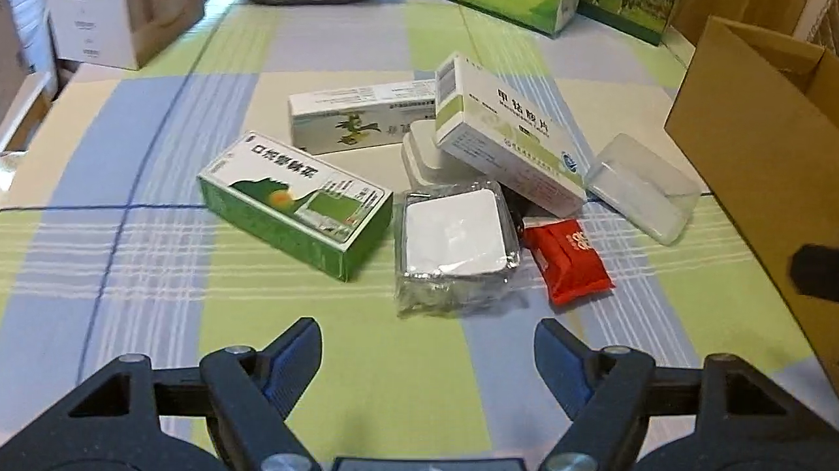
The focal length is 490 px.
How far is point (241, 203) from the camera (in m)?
0.28
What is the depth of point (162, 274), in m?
0.27
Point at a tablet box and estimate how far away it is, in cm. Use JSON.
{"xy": [325, 216], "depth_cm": 27.6}
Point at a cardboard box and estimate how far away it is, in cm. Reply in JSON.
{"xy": [800, 151], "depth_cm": 28.0}
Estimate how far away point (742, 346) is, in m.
0.27
